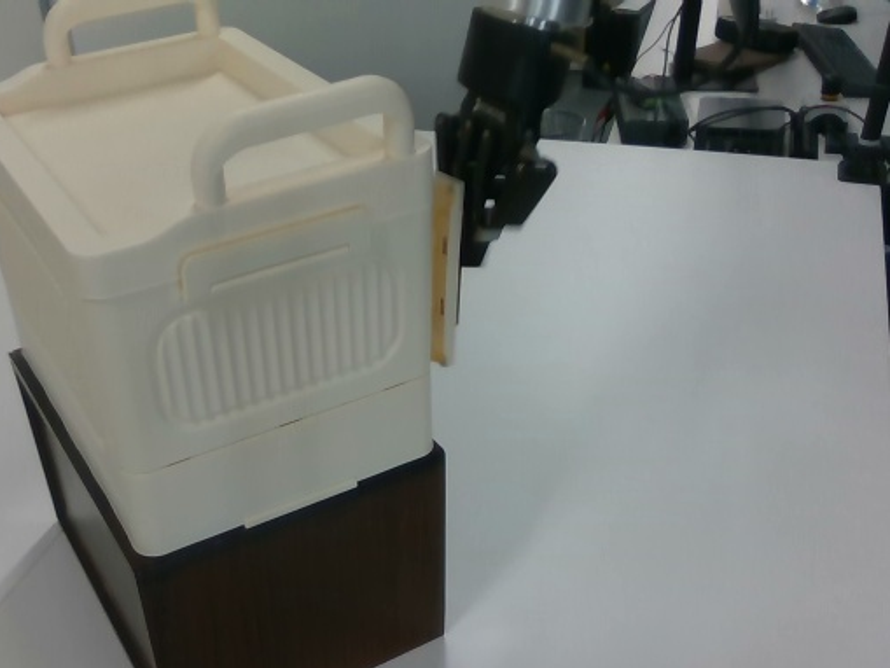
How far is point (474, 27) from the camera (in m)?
0.729
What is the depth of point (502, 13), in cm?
71.4
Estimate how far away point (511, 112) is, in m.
0.737
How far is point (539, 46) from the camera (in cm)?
70.9
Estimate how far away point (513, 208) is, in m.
0.769
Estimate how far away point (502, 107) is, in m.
0.745
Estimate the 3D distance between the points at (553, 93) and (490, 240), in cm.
11.3
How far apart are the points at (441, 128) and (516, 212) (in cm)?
10.1
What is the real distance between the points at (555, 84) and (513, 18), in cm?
5.3
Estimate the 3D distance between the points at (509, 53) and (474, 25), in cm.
3.6
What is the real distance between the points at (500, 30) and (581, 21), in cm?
5.3
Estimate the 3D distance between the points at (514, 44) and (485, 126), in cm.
6.1
